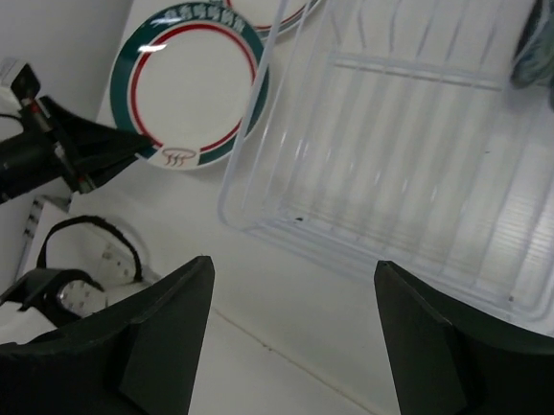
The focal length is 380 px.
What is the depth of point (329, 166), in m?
0.44
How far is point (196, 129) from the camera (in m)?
0.45
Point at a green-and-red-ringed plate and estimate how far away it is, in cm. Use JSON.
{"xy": [186, 69], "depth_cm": 45.7}
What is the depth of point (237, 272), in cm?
49.0
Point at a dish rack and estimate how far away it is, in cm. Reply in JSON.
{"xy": [399, 150], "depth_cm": 40.8}
